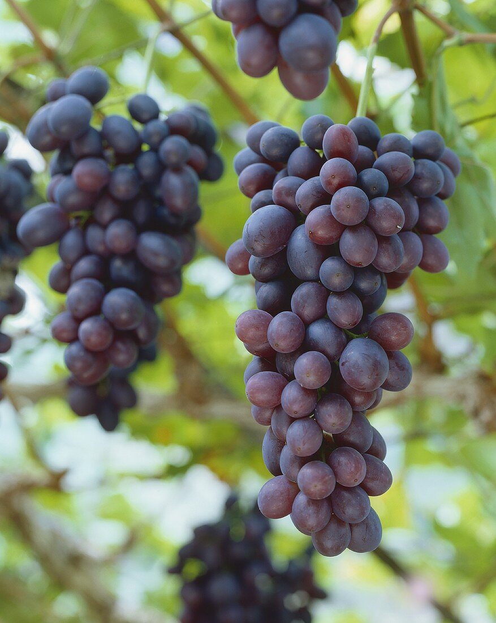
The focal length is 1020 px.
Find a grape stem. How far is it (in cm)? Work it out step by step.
Position in the image: (370, 63)
Endpoints: (358, 116), (391, 6)
Size in pixels = √((391 - 358)² + (116 - 6)²) = 115 px
Real size ≈ 5.3 cm
Depth = focal length · real size / size in pixels = 1020 · 5.3 / 115 = 47.0 cm
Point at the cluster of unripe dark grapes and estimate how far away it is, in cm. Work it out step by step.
Position in the image: (332, 307)
Endpoints: (316, 547), (357, 118)
Size in pixels = √((357 - 316)² + (547 - 118)²) = 431 px
Real size ≈ 17.8 cm
Depth = focal length · real size / size in pixels = 1020 · 17.8 / 431 = 42.1 cm
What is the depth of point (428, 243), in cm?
47.0
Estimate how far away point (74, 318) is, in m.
0.528
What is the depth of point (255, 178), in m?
0.467
